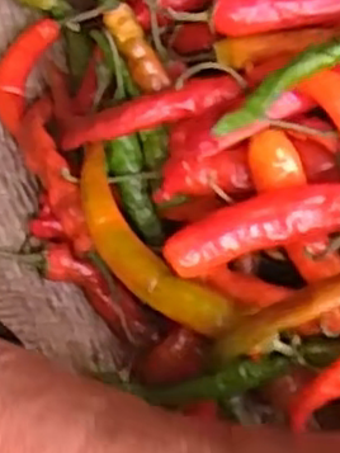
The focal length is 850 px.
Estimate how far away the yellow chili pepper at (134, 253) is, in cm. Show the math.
Edge pixels: (85, 153), (230, 325)
Physical span ~ 7.8 cm
Span in pixels = sqrt((230 - 85)**2 + (325 - 153)**2) = 225 px
Distance from the camera = focal length * physical span / span in pixels = 850 * 7.8 / 225 = 29.5 cm
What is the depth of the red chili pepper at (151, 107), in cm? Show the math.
Edge pixels: (61, 142), (237, 82)
Physical span ~ 6.7 cm
Span in pixels = sqrt((237 - 61)**2 + (142 - 82)**2) = 186 px
Distance from the camera = focal length * physical span / span in pixels = 850 * 6.7 / 186 = 30.6 cm
